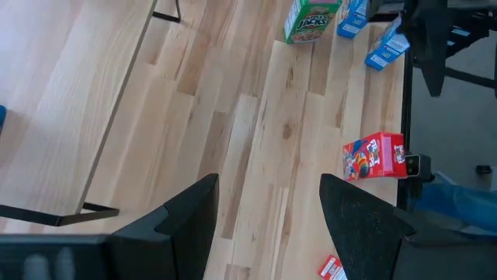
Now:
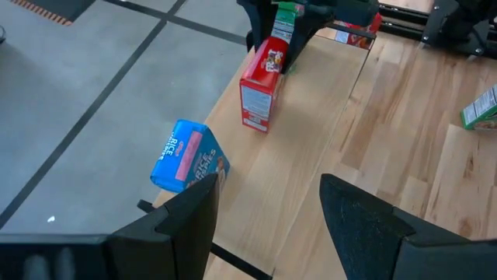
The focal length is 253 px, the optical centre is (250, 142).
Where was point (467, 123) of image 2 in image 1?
[286, 37]
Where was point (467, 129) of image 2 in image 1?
[288, 43]
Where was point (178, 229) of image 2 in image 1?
on the gripper
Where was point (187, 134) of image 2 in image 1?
out of view
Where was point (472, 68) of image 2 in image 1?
out of view
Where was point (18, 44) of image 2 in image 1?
out of view
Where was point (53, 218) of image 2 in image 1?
out of view
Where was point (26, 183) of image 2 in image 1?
out of view
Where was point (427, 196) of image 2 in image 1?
[257, 109]
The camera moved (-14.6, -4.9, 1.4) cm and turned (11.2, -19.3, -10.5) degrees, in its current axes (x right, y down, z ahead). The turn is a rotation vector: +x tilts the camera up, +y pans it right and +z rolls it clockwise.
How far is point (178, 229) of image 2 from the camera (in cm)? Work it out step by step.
Same point in image 1: it moves with the camera, so can't triangulate
Estimated depth: about 6.1 cm
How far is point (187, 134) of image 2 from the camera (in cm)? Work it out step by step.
Same point in image 1: out of view, so can't triangulate
Estimated depth: about 26.6 cm
